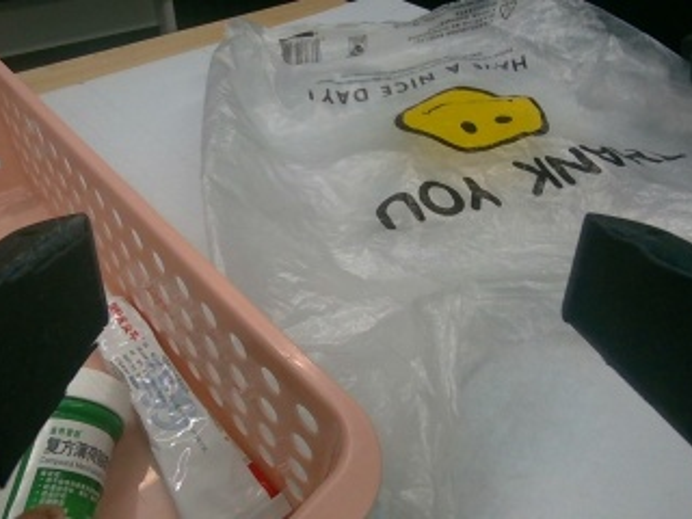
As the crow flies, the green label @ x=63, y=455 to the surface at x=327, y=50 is 37.0 cm.
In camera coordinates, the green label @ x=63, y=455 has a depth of 13.8 cm.
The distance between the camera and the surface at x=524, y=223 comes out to 29.3 cm.
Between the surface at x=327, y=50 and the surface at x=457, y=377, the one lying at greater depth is the surface at x=327, y=50.
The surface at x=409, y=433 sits 19.2 cm from the camera.
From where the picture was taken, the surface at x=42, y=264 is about 6.2 cm away.
